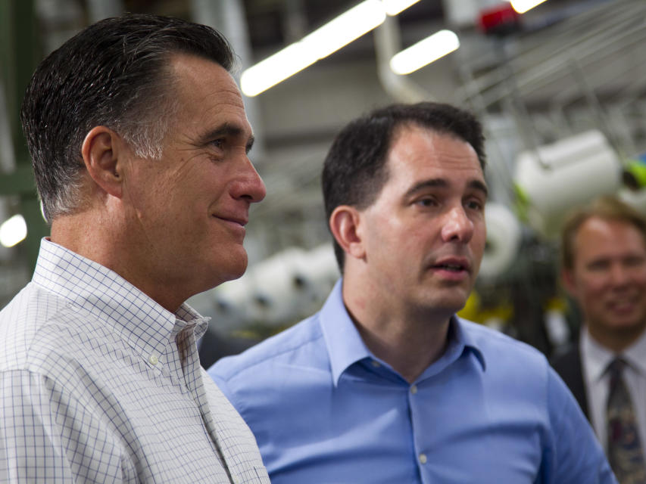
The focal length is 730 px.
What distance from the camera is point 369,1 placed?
480 cm

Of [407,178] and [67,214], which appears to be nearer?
[67,214]

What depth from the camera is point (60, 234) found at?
91cm

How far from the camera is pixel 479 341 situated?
156cm

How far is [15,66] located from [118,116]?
1.02m

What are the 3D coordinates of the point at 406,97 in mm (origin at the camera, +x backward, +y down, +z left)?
(-4938, -985, -566)

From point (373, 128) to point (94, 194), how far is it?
83cm

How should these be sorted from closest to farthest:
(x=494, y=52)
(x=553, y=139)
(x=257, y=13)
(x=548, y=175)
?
(x=548, y=175) < (x=494, y=52) < (x=553, y=139) < (x=257, y=13)

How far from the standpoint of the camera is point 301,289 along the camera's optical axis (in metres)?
3.73

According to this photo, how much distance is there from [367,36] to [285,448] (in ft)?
33.3

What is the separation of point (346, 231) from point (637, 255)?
110 centimetres

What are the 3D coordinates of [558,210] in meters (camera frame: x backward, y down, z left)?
(-1.93, -0.08, -0.63)

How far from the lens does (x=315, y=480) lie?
134 cm

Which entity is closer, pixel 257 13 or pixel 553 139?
pixel 553 139

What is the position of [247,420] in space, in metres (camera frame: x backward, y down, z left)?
(-1.37, 0.34, 0.14)

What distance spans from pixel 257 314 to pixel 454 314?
2.51m

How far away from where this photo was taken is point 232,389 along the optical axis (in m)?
1.40

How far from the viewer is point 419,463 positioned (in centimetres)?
134

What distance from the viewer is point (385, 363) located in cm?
145

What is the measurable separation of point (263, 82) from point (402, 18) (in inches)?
257

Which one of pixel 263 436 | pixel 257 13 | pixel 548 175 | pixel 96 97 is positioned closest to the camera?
pixel 96 97

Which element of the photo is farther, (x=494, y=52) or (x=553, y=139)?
(x=553, y=139)

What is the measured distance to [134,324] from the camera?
0.89 m
